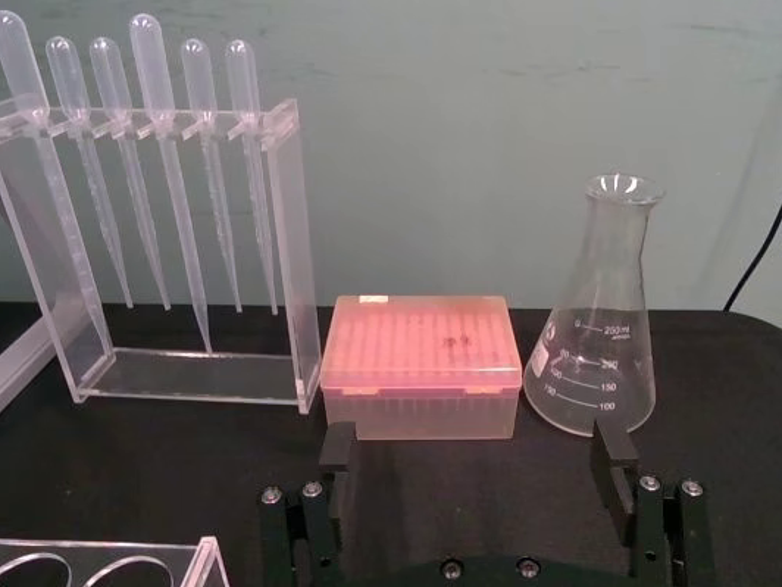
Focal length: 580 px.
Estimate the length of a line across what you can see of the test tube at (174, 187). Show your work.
Physical size ≈ 19.8 cm
Edges: (142, 13), (204, 346)
Apparent size = √((204 - 142)² + (346 - 13)²) = 339 px
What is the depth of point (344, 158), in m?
0.728
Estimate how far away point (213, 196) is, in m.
0.319
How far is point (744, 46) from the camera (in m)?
0.670
